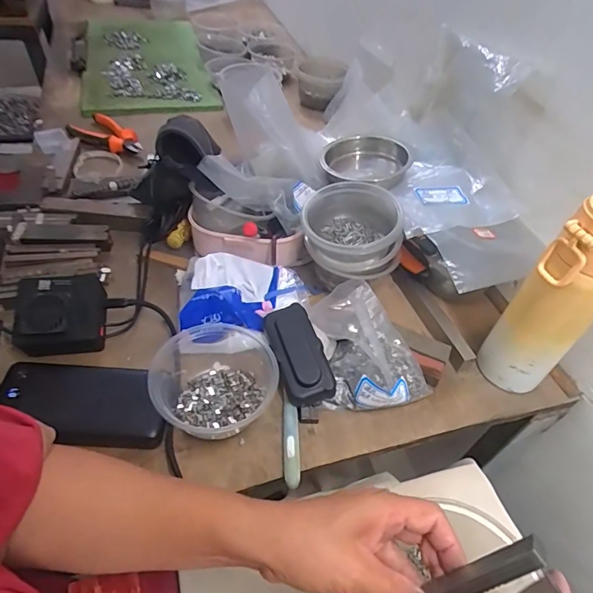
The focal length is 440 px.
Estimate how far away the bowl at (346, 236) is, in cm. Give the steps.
Edge pixels: (302, 230), (403, 230)
Physical span ≈ 12.1 cm
Span in pixels = 403 − 302 = 101 px
Distance from the camera = focal length × physical span ÷ span in pixels = 440 × 12.1 ÷ 101 = 52.7 cm
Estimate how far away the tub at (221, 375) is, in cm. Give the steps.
Edge pixels: (147, 381), (278, 381)
Physical span ≈ 12.8 cm
Span in pixels = 278 − 147 = 131 px
Distance from the camera = focal length × physical span ÷ span in pixels = 440 × 12.8 ÷ 131 = 43.0 cm
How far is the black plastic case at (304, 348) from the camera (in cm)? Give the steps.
Edge pixels: (282, 309), (316, 404)
Physical span ≈ 10.5 cm
Span in pixels = √((316 − 282)² + (404 − 309)²) = 101 px
Distance from the camera = focal length × physical span ÷ span in pixels = 440 × 10.5 ÷ 101 = 45.7 cm
